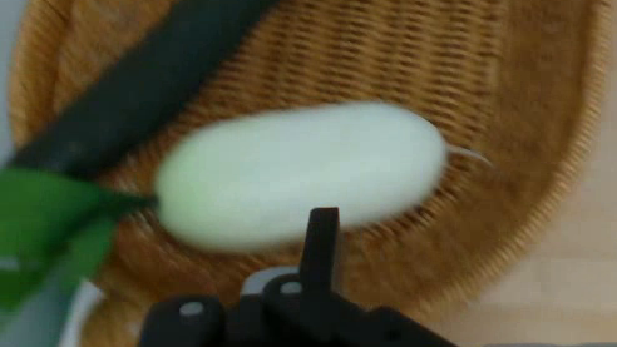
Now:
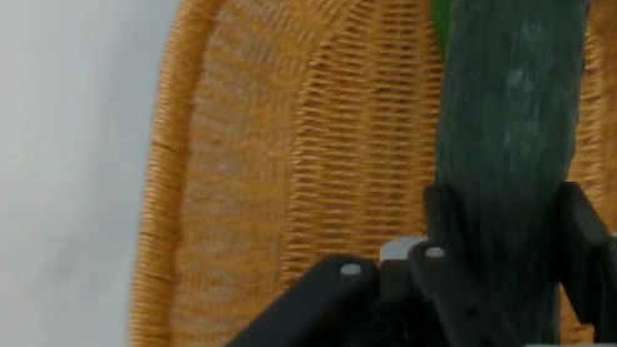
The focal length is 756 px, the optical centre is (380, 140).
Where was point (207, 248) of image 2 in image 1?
[103, 9]
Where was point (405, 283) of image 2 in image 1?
on the gripper
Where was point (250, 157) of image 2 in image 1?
out of view
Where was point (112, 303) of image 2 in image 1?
out of view
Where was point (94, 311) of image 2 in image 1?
out of view
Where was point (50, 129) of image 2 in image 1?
out of view
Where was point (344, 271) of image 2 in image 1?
on the gripper
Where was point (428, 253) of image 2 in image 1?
on the gripper
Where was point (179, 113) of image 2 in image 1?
out of view
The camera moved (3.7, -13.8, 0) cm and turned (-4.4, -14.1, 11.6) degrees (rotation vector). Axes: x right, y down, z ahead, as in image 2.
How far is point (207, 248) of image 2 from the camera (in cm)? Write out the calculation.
In image 1: (103, 9)
Lens distortion: small
Without the rotation = (103, 9) rotated by (4.4, 14.1, -11.6) degrees = (272, -4)
Shift in y = -4 - 248 = -252 px
Pixels from centre = -4 - 140 = -144 px
Depth = (focal length * move down - pixels from centre * move ahead) / shift = (756 * (-13.8) - (-144) * 0) / (-252) = (-10432.8 - 0) / (-252) = -10432.8 / (-252) = 41.4 cm
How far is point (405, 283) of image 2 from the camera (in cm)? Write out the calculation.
In image 1: it moves with the camera, so can't triangulate
Depth ≈ 15.0 cm
